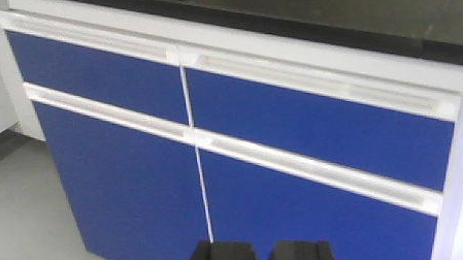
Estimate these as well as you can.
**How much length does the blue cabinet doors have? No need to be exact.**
15 inches

